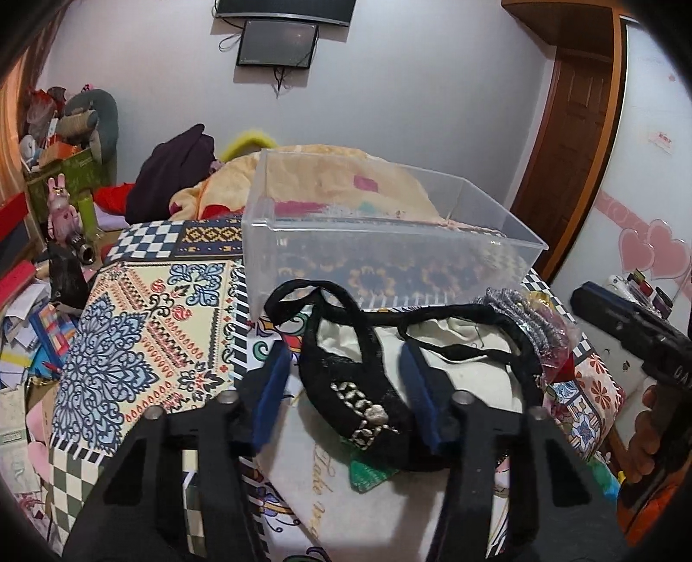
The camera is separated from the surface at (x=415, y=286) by 193 mm.
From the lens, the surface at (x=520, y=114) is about 1518 mm away.
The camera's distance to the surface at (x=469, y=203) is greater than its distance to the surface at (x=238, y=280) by 100 mm.
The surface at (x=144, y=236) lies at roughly 221 mm from the camera.
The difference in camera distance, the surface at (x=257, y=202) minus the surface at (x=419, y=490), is 66 mm.
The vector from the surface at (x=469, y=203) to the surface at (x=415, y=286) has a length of 181 mm.
